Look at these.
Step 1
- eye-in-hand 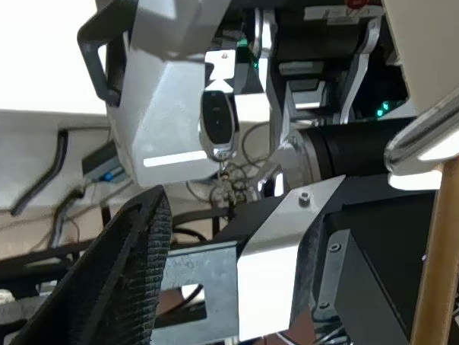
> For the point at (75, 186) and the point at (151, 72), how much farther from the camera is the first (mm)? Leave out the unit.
804
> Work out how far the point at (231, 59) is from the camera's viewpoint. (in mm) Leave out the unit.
676
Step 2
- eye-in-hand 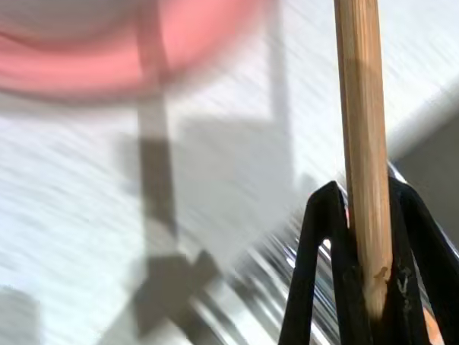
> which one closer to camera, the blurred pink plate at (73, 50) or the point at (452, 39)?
blurred pink plate at (73, 50)
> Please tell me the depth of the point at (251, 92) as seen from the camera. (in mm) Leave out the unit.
244
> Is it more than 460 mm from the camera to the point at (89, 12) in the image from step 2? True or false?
false
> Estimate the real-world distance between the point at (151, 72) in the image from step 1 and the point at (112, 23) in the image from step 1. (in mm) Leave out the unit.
73
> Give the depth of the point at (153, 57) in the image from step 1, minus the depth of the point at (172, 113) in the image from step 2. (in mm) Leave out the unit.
360
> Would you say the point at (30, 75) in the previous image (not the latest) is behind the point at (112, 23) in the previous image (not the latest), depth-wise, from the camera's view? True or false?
true
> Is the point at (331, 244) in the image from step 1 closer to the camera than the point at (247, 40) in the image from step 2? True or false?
false
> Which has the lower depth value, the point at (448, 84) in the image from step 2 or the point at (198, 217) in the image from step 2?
point at (198, 217) in the image from step 2
